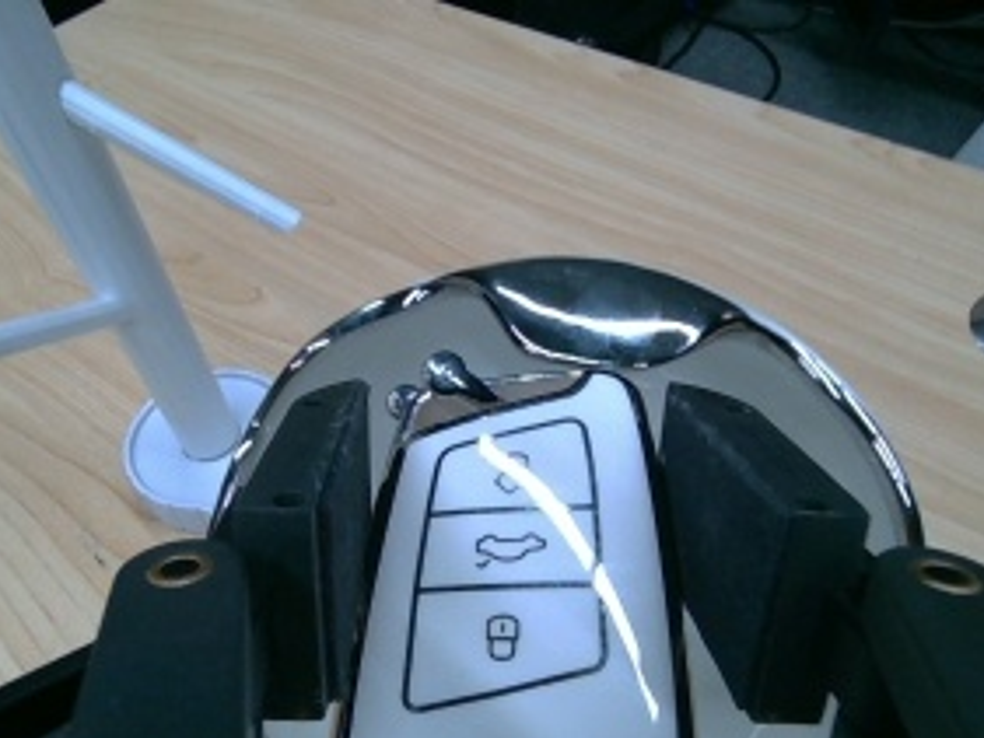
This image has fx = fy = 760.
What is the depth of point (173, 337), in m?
0.212
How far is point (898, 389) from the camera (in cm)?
26.4
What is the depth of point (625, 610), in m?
0.089
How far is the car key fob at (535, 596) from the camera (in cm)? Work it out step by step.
Physical size ~ 3.5 cm
Edges: (372, 596), (667, 596)
Apparent size = 667 - 372 = 295 px
Distance = focal length * physical size / apparent size = 760 * 3.5 / 295 = 9.0 cm
